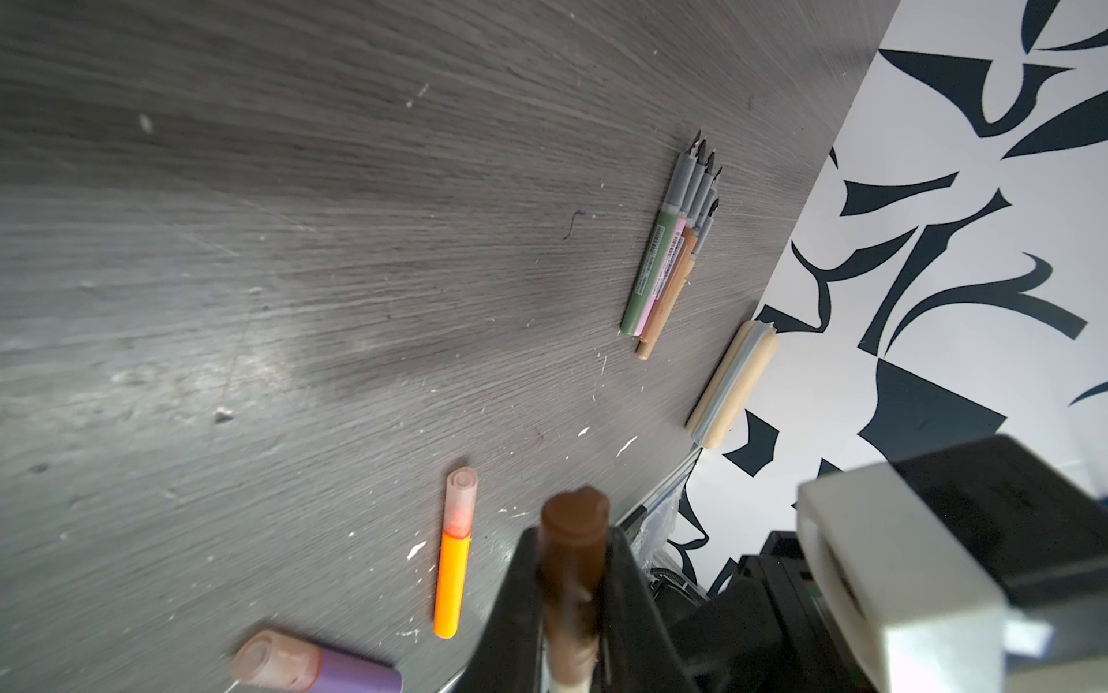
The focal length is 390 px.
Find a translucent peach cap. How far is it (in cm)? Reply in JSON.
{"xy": [463, 477], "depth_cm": 20.2}
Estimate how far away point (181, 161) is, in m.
0.08
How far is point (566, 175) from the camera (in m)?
0.17
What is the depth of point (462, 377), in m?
0.18
